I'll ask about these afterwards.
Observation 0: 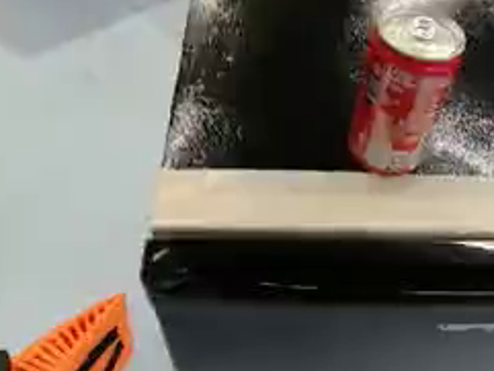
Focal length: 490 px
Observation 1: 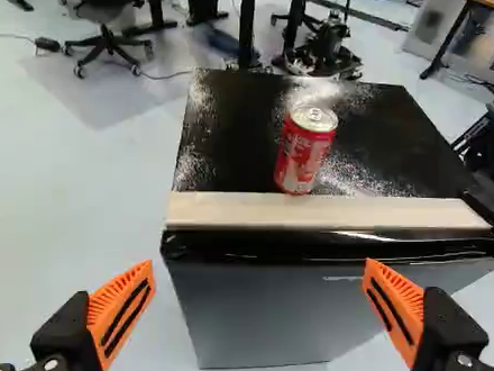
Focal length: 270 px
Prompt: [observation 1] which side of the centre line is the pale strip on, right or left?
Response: Right.

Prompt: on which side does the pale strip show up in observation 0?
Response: Right.

